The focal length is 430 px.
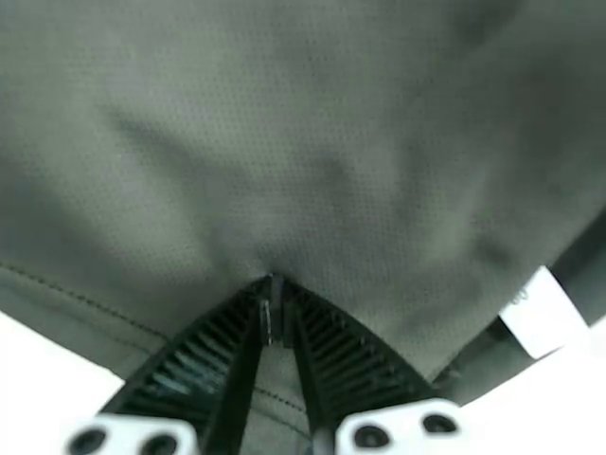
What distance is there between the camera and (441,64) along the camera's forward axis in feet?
0.350

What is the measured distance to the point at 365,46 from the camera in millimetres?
102

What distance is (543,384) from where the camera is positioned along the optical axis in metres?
0.145

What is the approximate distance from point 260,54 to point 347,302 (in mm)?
73

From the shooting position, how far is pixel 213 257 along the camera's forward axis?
0.404 feet

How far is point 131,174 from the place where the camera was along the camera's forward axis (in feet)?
0.376

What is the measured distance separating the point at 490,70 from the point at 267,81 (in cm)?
5.6

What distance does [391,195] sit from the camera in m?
0.113

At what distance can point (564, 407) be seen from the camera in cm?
14.7

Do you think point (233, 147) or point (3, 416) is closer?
point (233, 147)

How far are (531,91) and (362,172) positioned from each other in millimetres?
47

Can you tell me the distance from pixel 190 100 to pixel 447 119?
6.5cm

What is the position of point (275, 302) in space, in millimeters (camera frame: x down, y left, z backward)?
(21, 8, -120)

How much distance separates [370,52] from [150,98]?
0.055 meters

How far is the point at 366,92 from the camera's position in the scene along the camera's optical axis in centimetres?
10.6

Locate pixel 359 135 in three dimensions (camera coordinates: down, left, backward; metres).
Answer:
(-0.023, -0.014, -0.108)

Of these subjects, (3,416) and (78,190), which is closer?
(78,190)

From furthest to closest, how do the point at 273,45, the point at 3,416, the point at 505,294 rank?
the point at 3,416
the point at 505,294
the point at 273,45

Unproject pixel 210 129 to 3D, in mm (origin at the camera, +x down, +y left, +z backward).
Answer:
(-24, 23, -106)

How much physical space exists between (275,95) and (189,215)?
4.1cm

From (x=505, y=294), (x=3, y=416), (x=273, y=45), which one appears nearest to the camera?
(x=273, y=45)

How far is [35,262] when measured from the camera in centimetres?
12.3

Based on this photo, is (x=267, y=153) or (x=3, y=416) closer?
(x=267, y=153)
